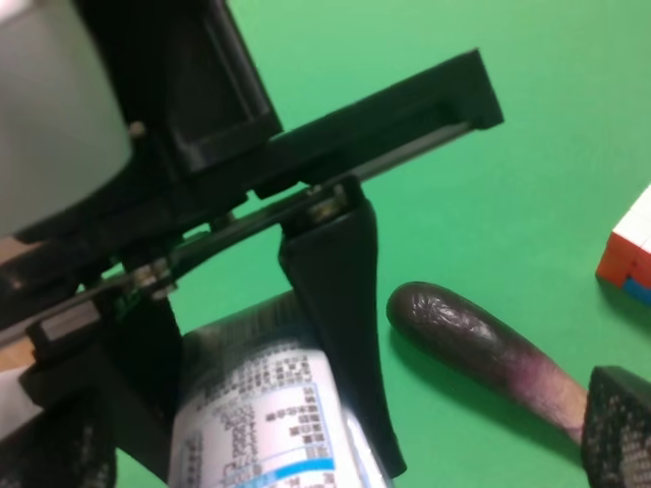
Prompt: Find which of the spot at pixel (311, 116) and the colourful cube at pixel (631, 249) lies farther from the camera.
Response: The spot at pixel (311, 116)

Prompt: More than 0.2 m between the camera and the carton at pixel (254, 421)? Answer yes or no.
Response: No

Prompt: What's the straight distance from the spot at pixel (127, 384) over to the spot at pixel (309, 437), in m?
Response: 0.046 m

Prompt: which one closer to camera, the spot at pixel (632, 215) or the spot at pixel (127, 384)?
Response: The spot at pixel (127, 384)

Prompt: Of the spot at pixel (347, 391) and the spot at pixel (309, 437), which one is farther from the camera?
Response: The spot at pixel (347, 391)

